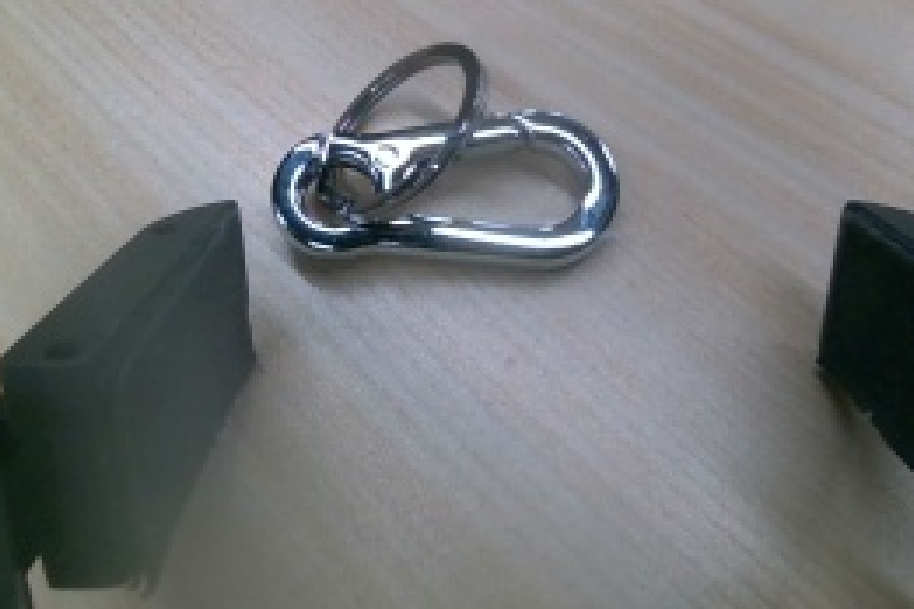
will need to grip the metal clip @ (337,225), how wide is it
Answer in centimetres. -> 4.7 cm
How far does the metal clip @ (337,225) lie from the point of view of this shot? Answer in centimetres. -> 10.9 cm
